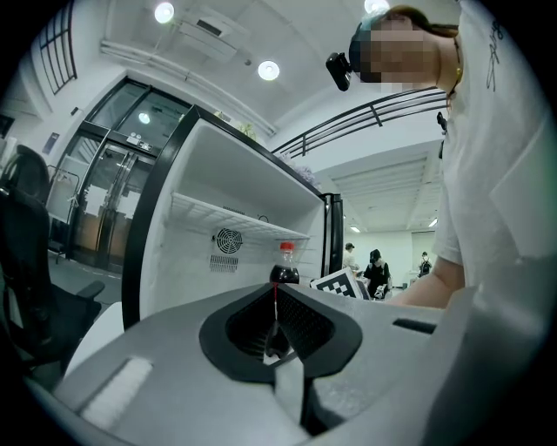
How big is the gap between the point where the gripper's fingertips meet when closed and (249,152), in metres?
0.22

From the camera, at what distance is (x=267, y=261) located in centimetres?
47.6

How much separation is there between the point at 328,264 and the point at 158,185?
1.315 ft

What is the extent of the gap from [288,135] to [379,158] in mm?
2502

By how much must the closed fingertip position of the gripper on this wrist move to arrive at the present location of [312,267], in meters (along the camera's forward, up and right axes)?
(0.254, -0.080, 0.089)

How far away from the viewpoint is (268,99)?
2.96m

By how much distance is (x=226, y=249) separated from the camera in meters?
0.37

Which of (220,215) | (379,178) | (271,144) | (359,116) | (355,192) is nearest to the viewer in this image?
(220,215)

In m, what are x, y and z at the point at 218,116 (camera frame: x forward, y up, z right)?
(0.186, 0.190, -0.108)

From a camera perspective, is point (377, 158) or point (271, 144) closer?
point (377, 158)

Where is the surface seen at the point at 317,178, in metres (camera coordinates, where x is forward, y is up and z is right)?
(2.298, 0.806, 0.707)

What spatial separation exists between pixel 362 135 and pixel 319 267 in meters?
2.38

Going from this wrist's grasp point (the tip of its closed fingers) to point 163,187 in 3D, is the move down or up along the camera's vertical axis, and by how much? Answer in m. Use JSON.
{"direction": "up", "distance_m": 0.094}

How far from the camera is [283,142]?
3240 millimetres

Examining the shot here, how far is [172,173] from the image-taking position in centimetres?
13.1

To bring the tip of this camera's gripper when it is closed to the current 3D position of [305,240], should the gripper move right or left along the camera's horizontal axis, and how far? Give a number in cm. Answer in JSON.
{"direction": "right", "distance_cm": 7.6}

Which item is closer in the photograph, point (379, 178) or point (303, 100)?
point (379, 178)

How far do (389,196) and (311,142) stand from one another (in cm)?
226.8

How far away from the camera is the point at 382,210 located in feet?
10.73

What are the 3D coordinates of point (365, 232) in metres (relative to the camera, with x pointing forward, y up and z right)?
(5.115, -0.448, 3.802)

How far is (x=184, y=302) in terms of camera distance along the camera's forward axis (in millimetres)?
271

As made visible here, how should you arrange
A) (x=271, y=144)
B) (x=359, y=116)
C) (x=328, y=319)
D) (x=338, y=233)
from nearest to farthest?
(x=328, y=319) → (x=338, y=233) → (x=359, y=116) → (x=271, y=144)

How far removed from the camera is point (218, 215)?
24.4 cm

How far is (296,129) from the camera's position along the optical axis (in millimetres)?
3051

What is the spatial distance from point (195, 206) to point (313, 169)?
7.605 feet

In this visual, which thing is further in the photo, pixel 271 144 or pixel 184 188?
pixel 271 144

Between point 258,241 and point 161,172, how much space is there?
36.7 cm
